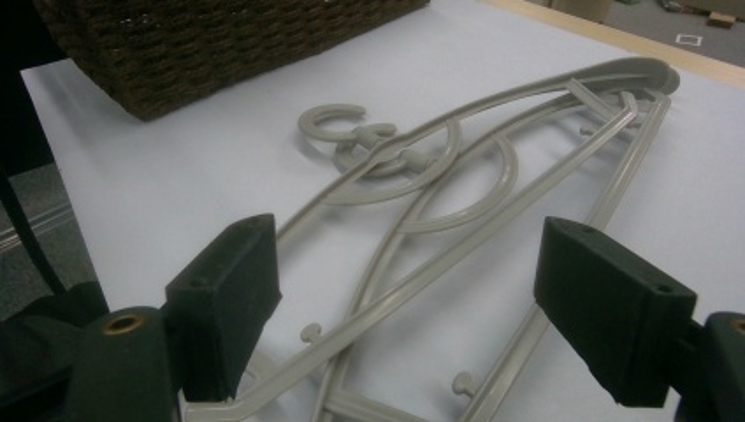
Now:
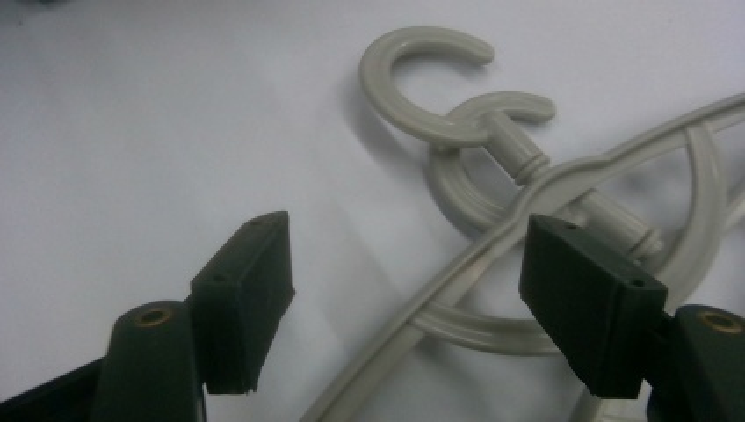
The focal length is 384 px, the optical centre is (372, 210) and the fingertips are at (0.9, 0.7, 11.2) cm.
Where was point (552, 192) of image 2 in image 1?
[384, 151]
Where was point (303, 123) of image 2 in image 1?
[274, 150]
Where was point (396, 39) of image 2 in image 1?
[316, 109]
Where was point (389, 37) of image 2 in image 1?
[312, 109]
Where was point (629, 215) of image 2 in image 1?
[421, 155]
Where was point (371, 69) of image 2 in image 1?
[303, 121]
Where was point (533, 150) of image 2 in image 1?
[377, 138]
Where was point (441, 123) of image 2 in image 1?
[335, 134]
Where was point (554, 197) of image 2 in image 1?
[385, 153]
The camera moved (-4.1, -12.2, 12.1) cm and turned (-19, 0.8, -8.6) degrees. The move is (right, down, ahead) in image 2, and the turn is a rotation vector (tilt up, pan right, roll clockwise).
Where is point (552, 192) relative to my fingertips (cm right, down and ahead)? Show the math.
Same point in image 1: (384, 151)
Lens distortion: small
With the camera's turn undone = (384, 151) rotated by (19, -0.8, 8.6) degrees = (400, 11)
Shift in y = 11 - 192 = -181 px
Pixels from centre = 11 - 210 = -199 px
Depth = (focal length · move down - pixels from centre · move ahead) / shift = (384 · (-12.2) - (-199) · 12.1) / (-181) = (-4684.8 - (-2407.9)) / (-181) = -2276.9 / (-181) = 12.6 cm
Right of the camera = (x - centre x) · depth / focal length = (552 - 372) · 12.6 / 384 = 5.9 cm
Down from the camera = (y - centre y) · depth / focal length = (192 - 210) · 12.6 / 384 = -0.6 cm
Offset = (right, down, depth) - fingertips = (5.9, -0.6, 12.6) - (0.9, 0.7, 11.2) = (5.0, -1.3, 1.4) cm
Between the fingers? no
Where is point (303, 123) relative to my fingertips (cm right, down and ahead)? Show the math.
Same point in image 1: (274, 150)
Lens distortion: small
With the camera's turn undone = (274, 150) rotated by (19, -0.8, 8.6) degrees = (277, -10)
Shift in y = -10 - 123 = -133 px
Pixels from centre = -10 - 210 = -220 px
Depth = (focal length · move down - pixels from centre · move ahead) / shift = (384 · (-12.2) - (-220) · 12.1) / (-133) = (-4684.8 - (-2662)) / (-133) = -2022.8 / (-133) = 15.2 cm
Right of the camera = (x - centre x) · depth / focal length = (303 - 372) · 15.2 / 384 = -2.7 cm
Down from the camera = (y - centre y) · depth / focal length = (123 - 210) · 15.2 / 384 = -3.4 cm
Offset = (right, down, depth) - fingertips = (-2.7, -3.4, 15.2) - (0.9, 0.7, 11.2) = (-3.6, -4.1, 4.0) cm
Between the fingers? no
